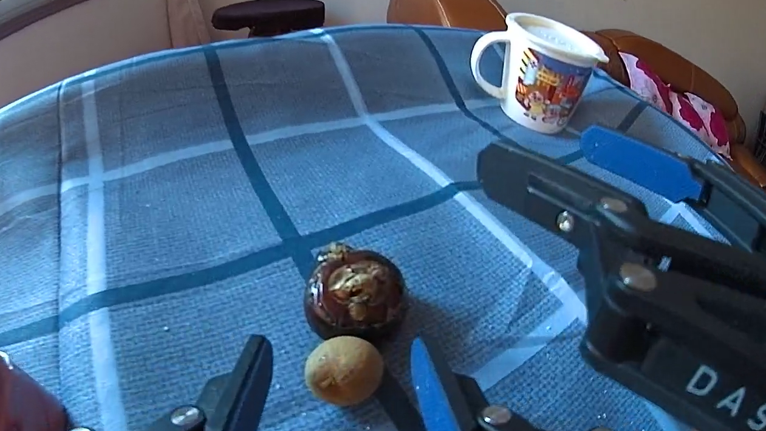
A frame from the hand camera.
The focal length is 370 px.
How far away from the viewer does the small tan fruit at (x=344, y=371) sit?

~12.2 centimeters

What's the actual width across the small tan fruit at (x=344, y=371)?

~2.8 centimeters

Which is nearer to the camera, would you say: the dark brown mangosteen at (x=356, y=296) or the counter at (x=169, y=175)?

the dark brown mangosteen

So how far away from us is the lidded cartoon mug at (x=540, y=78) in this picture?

~26.6 centimeters

